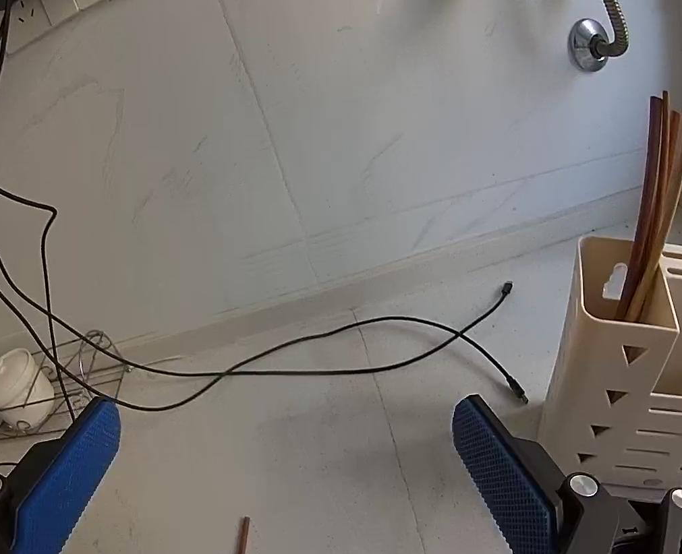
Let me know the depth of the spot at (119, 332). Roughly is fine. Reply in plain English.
In camera coordinates, the spot at (119, 332) has a depth of 18 inches.
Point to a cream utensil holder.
(625, 386)
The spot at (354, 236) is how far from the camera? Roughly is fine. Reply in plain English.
The z-distance from the camera to the spot at (354, 236) is 18 inches.
